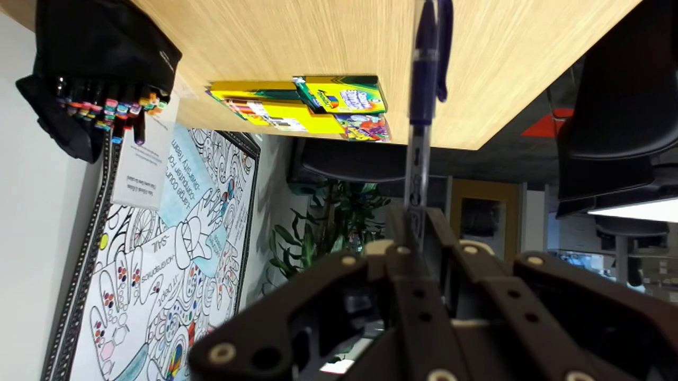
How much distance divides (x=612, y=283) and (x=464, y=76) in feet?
2.064

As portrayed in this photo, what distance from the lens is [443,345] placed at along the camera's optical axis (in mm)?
78

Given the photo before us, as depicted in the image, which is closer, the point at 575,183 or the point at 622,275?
the point at 575,183

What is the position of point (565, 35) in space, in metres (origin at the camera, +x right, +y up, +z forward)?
(0.303, 0.213, 0.528)

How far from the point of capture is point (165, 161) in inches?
35.31

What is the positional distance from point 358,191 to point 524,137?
1694 mm

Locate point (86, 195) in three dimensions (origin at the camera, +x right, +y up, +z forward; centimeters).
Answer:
(-59.2, -0.9, 90.1)

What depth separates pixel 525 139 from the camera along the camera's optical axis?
3.242 m

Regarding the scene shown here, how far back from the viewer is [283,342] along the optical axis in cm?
8.8

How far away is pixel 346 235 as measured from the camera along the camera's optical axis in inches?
92.15

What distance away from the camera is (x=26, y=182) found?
73.9 cm

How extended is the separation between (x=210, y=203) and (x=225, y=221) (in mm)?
205

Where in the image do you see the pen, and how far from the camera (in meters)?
[421,95], 0.144 meters

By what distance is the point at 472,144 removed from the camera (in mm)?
1098

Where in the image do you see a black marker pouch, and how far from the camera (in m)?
(106,48), 0.537 m

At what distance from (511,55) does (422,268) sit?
58.0 centimetres

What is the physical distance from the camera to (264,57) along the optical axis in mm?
688

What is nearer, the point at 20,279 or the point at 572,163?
the point at 20,279
